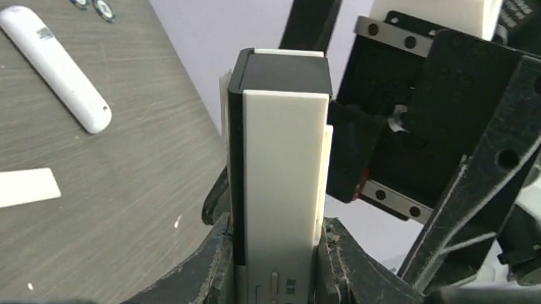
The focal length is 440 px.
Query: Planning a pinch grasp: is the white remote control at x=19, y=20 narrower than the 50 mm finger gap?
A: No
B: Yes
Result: B
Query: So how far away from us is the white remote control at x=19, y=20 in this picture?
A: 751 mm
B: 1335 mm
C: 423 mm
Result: C
